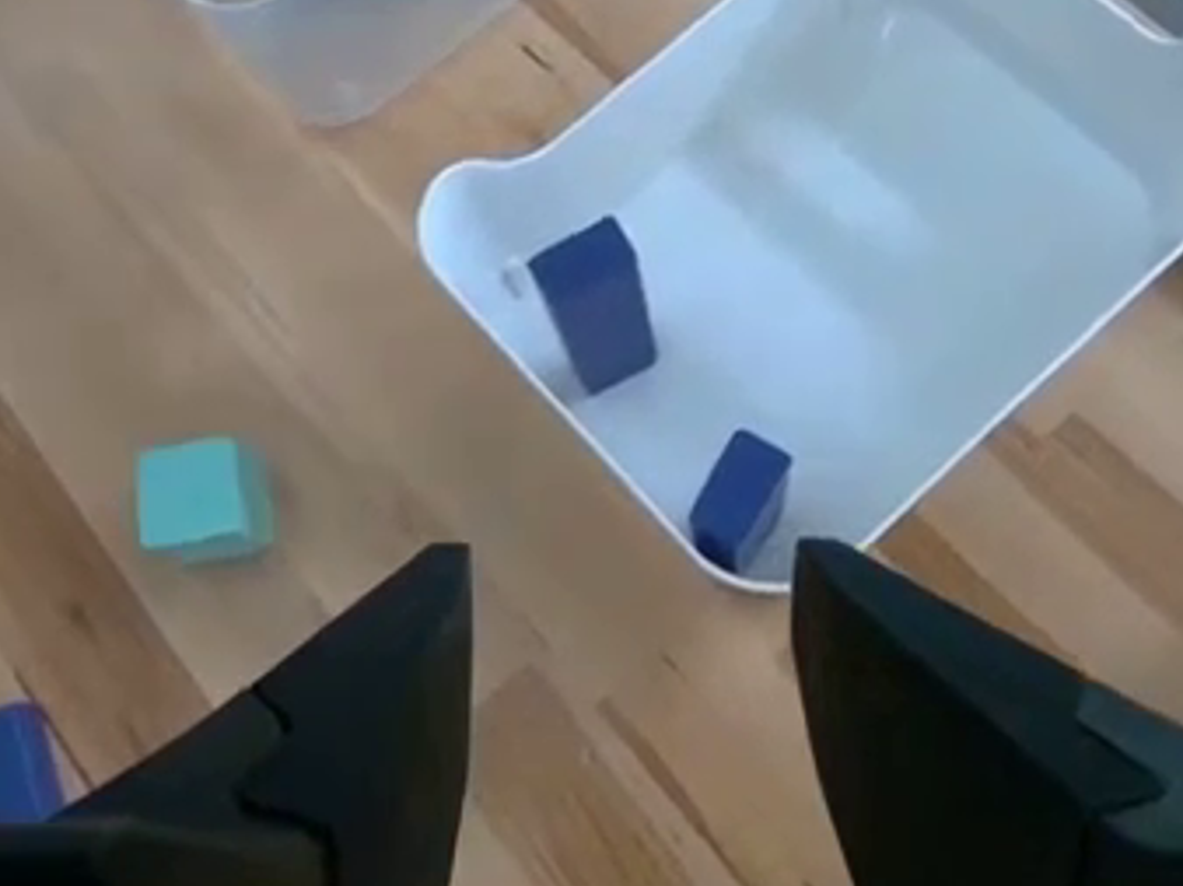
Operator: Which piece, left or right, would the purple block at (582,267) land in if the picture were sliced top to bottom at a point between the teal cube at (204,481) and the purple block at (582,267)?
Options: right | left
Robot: right
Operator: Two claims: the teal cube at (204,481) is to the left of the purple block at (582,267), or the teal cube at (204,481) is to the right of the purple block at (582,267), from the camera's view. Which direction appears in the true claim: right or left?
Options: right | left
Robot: left
